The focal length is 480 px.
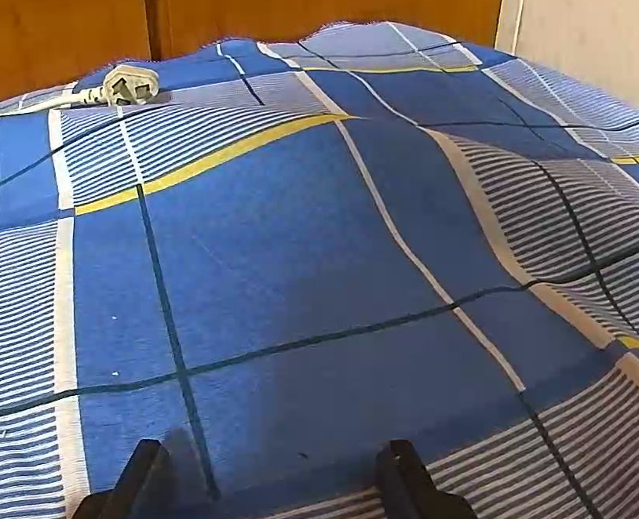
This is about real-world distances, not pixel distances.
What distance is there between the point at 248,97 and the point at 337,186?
14.4 centimetres

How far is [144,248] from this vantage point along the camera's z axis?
0.184 m

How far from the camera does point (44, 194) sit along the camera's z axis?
8.45 inches

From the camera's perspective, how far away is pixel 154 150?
222 mm

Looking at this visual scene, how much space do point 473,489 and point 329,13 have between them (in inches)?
17.62

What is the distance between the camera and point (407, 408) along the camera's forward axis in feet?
0.439

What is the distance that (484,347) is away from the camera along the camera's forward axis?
153 millimetres

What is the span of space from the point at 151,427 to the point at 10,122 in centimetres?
22.3

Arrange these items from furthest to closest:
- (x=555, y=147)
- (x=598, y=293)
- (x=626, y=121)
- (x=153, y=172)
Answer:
1. (x=626, y=121)
2. (x=555, y=147)
3. (x=153, y=172)
4. (x=598, y=293)

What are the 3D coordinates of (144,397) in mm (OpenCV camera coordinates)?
(-51, 40, 130)

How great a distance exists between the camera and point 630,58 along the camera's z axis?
380 millimetres

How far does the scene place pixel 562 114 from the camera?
0.347 metres

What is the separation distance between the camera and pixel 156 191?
214 millimetres

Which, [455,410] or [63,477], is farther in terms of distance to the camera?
[455,410]

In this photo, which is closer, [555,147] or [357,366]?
[357,366]

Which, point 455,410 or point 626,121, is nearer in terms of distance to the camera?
point 455,410

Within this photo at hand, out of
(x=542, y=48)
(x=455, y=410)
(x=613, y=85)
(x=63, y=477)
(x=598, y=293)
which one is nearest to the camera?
(x=63, y=477)

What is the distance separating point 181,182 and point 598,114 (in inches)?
13.70

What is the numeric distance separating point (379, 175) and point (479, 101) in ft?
0.597

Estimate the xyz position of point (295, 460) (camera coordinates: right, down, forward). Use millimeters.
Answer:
(-6, 52, 118)

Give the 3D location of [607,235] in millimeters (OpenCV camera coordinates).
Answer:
(127, -14, 186)

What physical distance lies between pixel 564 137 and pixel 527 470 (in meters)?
0.272

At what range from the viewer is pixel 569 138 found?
1.026 ft
